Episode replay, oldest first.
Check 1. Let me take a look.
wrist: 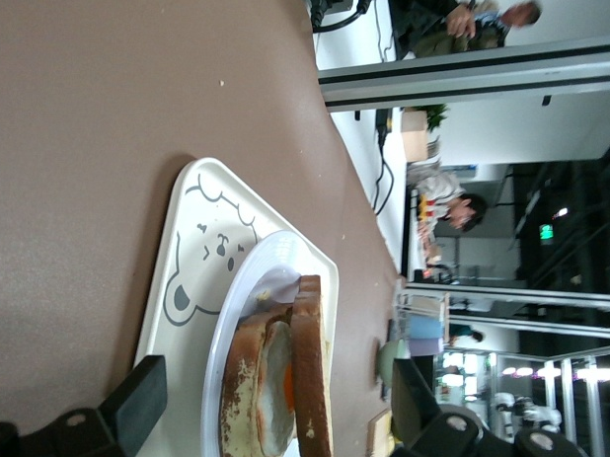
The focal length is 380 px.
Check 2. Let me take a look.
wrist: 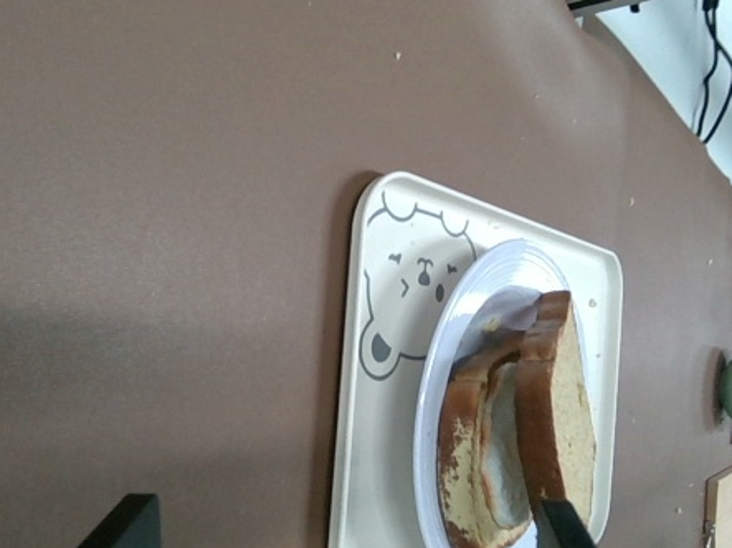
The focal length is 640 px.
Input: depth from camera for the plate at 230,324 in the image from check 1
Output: 9.4 inches
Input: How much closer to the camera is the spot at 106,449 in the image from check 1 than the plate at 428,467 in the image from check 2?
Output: 9.4 inches
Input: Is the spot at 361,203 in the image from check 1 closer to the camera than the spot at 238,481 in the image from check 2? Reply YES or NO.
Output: NO
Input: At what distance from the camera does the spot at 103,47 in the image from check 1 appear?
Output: 7.6 inches
